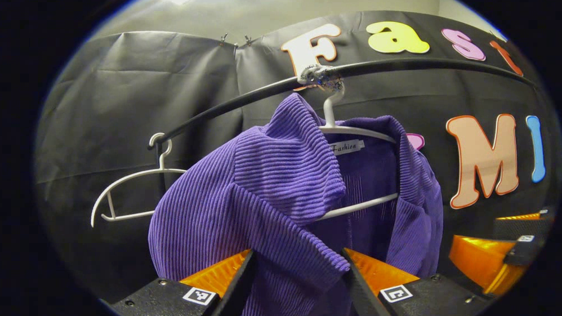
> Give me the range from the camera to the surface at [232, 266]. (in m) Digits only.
0.096
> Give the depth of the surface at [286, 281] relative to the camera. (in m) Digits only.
0.113
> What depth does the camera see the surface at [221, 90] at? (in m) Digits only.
0.656
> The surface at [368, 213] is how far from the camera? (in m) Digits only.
0.173
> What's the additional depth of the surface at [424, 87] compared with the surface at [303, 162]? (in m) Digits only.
0.239
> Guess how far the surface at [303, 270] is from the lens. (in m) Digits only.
0.109
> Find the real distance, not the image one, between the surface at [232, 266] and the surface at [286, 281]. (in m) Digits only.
0.052
